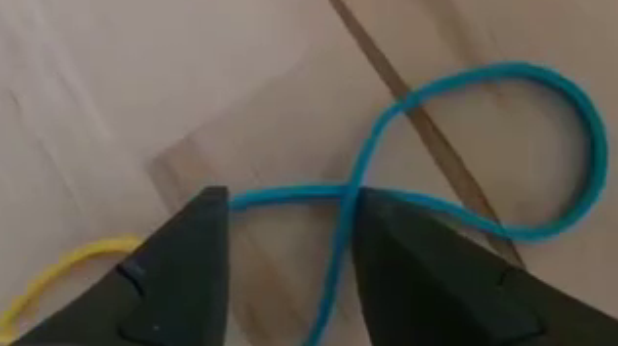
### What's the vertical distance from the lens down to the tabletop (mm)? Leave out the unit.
106

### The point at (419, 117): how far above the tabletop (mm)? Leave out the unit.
0

